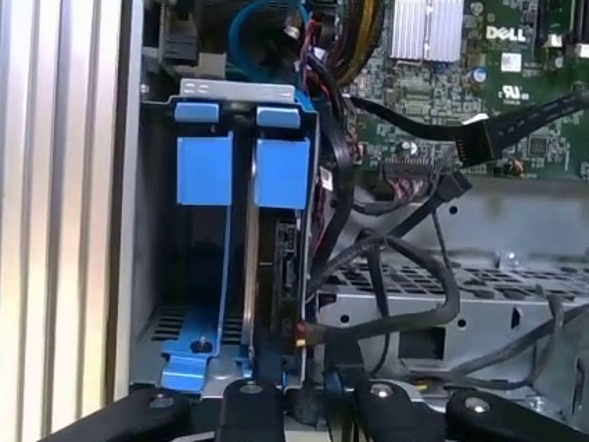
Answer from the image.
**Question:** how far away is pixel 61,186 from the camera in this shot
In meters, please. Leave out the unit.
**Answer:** 0.353

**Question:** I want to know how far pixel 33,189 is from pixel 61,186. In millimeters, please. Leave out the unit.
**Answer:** 18

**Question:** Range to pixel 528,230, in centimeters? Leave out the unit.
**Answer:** 38.3

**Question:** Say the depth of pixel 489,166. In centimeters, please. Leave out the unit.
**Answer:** 36.2

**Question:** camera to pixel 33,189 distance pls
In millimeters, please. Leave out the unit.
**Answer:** 351

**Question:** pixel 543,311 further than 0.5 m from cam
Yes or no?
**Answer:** No.

